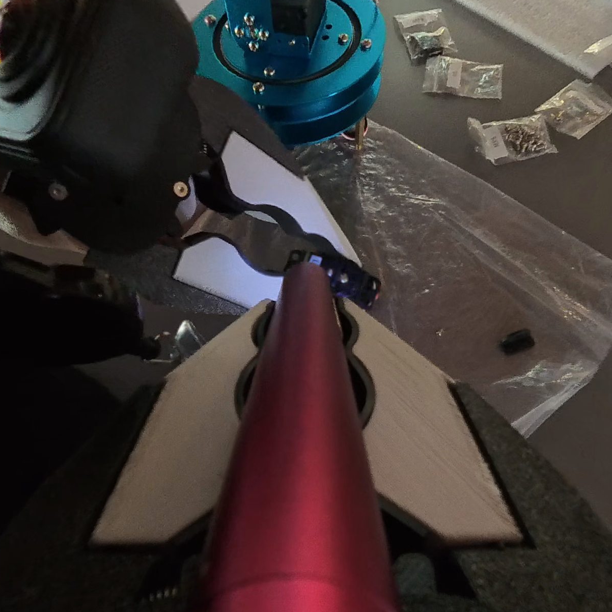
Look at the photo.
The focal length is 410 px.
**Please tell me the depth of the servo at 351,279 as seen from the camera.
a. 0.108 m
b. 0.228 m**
b

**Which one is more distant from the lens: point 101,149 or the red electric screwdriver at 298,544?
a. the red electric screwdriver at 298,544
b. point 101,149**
b

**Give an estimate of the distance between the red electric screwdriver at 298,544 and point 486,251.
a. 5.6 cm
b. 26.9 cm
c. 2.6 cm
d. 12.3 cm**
b

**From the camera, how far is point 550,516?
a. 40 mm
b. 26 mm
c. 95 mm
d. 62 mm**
d

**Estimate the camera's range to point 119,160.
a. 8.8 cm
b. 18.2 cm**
a

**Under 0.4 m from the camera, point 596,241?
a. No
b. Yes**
b

